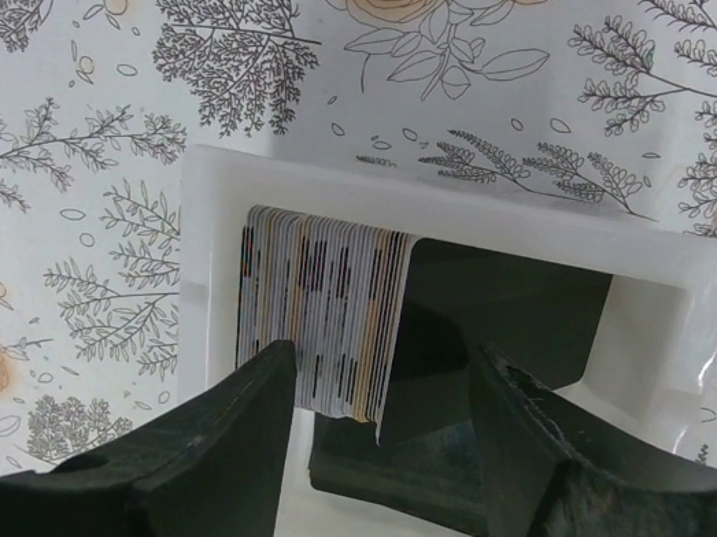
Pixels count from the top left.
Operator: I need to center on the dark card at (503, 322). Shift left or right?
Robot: right
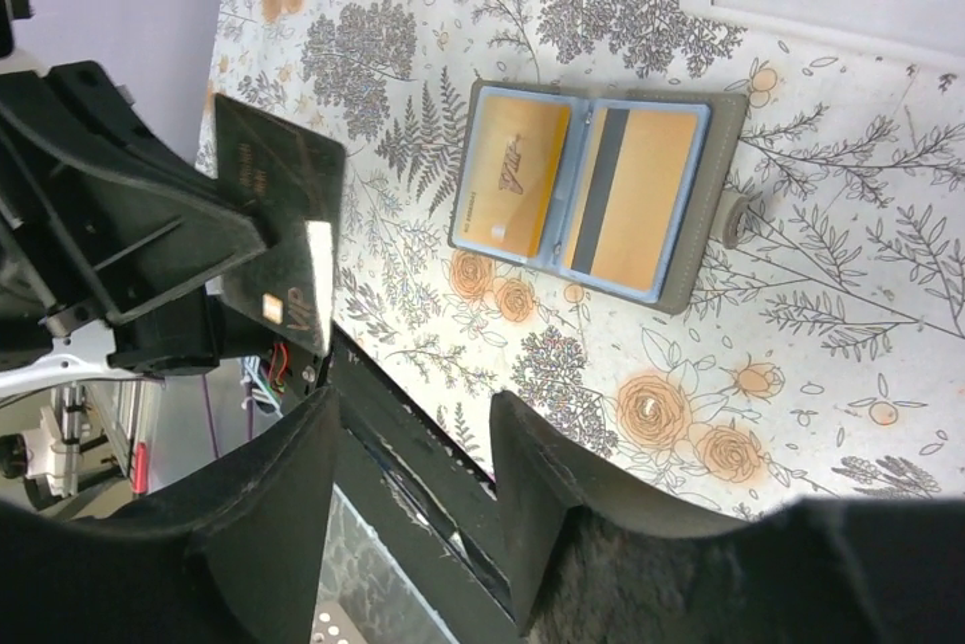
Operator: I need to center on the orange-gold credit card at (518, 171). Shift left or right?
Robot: right
